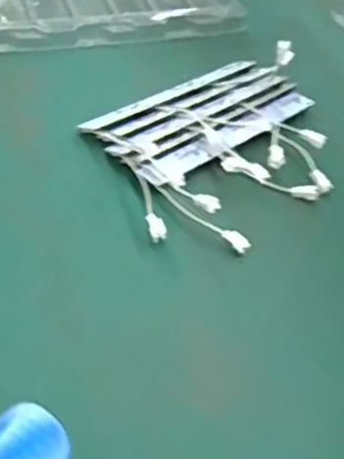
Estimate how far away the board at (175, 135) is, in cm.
55.9
